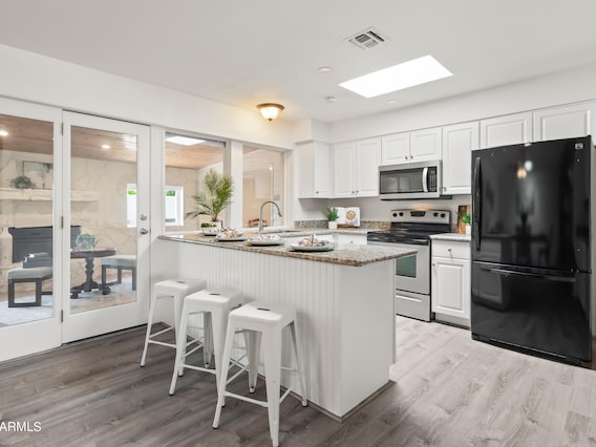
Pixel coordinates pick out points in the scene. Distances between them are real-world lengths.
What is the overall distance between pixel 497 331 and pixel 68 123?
4158mm

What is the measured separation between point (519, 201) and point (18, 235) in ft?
13.5

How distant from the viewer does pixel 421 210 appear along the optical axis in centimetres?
446

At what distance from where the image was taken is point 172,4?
2178 mm

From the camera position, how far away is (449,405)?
2.11 meters

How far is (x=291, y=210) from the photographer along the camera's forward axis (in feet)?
16.4

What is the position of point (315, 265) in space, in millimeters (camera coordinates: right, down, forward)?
(104, 254, 2093)

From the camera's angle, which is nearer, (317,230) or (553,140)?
(553,140)

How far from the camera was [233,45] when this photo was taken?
2707 millimetres

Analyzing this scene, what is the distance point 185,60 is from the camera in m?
2.97

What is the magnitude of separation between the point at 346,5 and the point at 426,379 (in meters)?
2.52

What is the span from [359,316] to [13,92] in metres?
3.06

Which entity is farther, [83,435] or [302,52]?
[302,52]

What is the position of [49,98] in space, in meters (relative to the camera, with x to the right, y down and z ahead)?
(-2.03, -1.03, 2.90)

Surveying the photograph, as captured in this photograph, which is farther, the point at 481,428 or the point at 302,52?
the point at 302,52

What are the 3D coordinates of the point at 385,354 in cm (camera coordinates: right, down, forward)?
(59, 88, 234)

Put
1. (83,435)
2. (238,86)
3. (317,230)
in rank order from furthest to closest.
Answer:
1. (317,230)
2. (238,86)
3. (83,435)

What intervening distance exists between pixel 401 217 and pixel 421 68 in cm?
198

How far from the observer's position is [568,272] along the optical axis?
8.82ft

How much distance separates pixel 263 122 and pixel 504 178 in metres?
2.87

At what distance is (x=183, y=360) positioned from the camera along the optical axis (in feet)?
7.98

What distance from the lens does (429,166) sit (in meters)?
4.02

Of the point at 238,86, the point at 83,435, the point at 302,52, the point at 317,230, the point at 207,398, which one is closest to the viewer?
the point at 83,435
